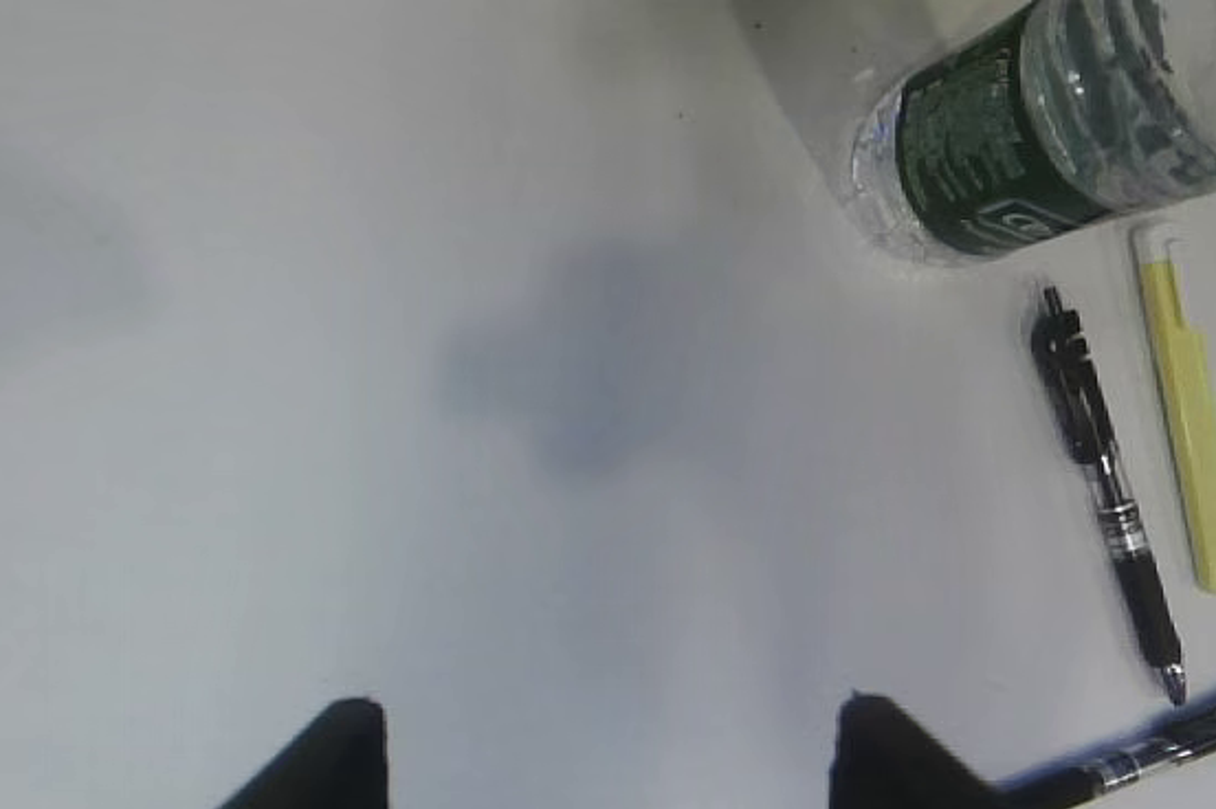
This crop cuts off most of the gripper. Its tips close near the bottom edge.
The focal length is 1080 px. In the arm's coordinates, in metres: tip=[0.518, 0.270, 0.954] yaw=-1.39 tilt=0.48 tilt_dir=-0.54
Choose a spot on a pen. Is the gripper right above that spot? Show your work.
Pen: pixel (1058, 341)
Where the gripper would land: (388, 601)
Offset right in the picture ≈ 0.209 m
Offset up in the picture ≈ 0.078 m
Picture right, in the arm's axes = (cos(yaw), sin(yaw)) = (cos(-1.39), sin(-1.39)) = (0.180, -0.984)
Picture up, in the arm's axes = (-sin(yaw), cos(yaw)) = (0.984, 0.180)
Move = offset right * picture right + offset up * picture up = 0.209 * (0.180, -0.984) + 0.078 * (0.984, 0.180) = (0.114, -0.192) m
New position = tip + move = (0.518, 0.270) + (0.114, -0.192) = (0.632, 0.078) m
Distance to move = sqrt(0.114^2 + (-0.192)^2) = 0.223 m
Lined up (within 0.02 m)? 0.223 >= 0.02, so no
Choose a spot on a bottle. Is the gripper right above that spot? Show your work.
Bottle: pixel (1087, 111)
Where the gripper would land: (388, 601)
Offset right in the picture ≈ 0.138 m
Offset up in the picture ≈ 0.115 m
Picture right, in the arm's axes = (cos(yaw), sin(yaw)) = (cos(-1.39), sin(-1.39)) = (0.180, -0.984)
Picture up, in the arm's axes = (-sin(yaw), cos(yaw)) = (0.984, 0.180)
Move = offset right * picture right + offset up * picture up = 0.138 * (0.180, -0.984) + 0.115 * (0.984, 0.180) = (0.138, -0.115) m
New position = tip + move = (0.518, 0.270) + (0.138, -0.115) = (0.656, 0.155) m
Distance to move = sqrt(0.138^2 + (-0.115)^2) = 0.180 m
Lined up (within 0.02 m)? 0.180 >= 0.02, so no
